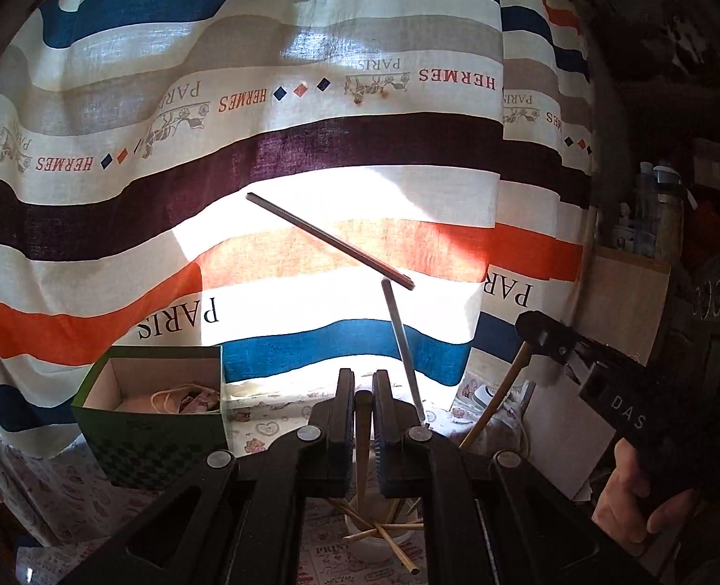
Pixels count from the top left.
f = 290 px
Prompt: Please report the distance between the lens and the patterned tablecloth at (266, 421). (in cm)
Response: 39.7 centimeters

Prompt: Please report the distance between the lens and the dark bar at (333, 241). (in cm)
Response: 32.8 centimeters

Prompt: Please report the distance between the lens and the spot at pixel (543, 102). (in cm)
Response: 28.7 centimeters

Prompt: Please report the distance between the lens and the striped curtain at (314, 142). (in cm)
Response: 31.4 centimeters

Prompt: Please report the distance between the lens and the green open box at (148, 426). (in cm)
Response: 19.8 centimeters

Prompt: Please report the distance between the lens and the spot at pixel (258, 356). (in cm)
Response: 39.1 centimeters

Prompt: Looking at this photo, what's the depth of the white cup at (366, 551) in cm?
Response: 28.0 centimeters

